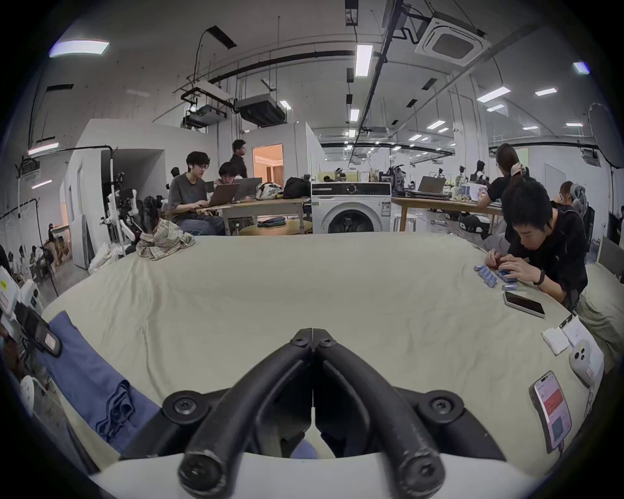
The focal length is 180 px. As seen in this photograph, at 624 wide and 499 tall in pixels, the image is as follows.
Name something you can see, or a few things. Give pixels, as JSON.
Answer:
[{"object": "person", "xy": [547, 246]}, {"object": "shirt", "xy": [92, 371]}]

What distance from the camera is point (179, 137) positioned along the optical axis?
12.160 feet

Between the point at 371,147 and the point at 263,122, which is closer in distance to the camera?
the point at 263,122

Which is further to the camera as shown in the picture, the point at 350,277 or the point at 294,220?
the point at 294,220

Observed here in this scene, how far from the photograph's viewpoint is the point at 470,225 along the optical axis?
2824 millimetres

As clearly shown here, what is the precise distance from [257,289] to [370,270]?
1.096 ft

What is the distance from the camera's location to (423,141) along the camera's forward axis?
612.4 cm

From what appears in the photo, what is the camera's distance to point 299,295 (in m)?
0.432

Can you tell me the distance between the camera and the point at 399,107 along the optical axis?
19.489ft

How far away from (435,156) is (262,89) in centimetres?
734.6

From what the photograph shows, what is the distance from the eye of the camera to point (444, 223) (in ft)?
11.731

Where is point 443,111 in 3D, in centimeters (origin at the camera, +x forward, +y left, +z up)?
(429.5, -474.9, 499.2)

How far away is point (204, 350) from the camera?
25.8cm

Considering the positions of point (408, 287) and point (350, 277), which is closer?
point (408, 287)

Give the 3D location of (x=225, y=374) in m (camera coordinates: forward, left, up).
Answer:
(0.220, 0.132, -0.190)

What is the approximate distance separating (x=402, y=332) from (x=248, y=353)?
27.2cm

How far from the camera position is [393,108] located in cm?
606.2

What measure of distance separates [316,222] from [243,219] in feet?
3.214
